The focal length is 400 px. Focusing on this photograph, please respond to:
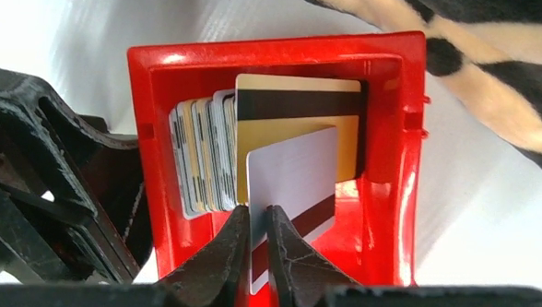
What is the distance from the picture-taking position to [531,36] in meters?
0.135

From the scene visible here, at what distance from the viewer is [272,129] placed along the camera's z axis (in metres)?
0.149

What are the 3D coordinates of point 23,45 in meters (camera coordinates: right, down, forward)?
(-0.150, -0.065, 0.239)

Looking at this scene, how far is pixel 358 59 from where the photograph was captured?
0.505 feet

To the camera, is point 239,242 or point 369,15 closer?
point 239,242

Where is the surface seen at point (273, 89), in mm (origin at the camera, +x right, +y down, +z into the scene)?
(1, -23, 146)

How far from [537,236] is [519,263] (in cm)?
2.1

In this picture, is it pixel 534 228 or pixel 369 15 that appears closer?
pixel 369 15

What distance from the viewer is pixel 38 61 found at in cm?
24.1

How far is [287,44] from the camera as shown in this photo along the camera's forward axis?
154mm

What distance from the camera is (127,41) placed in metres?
0.235

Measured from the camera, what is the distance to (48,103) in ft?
0.374

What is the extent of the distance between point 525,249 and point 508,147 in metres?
0.070

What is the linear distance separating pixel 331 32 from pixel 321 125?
0.269 feet

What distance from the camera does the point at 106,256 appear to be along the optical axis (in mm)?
149

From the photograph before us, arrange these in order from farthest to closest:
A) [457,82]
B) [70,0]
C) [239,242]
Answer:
[70,0]
[457,82]
[239,242]

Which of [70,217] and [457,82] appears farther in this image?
[457,82]

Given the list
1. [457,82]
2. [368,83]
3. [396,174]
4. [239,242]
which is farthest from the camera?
[457,82]

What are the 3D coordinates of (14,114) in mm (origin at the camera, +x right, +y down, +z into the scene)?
(-73, -11, 111)

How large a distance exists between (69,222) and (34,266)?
0.88 inches

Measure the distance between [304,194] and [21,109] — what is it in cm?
10.0

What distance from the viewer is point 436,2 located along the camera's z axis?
148 millimetres
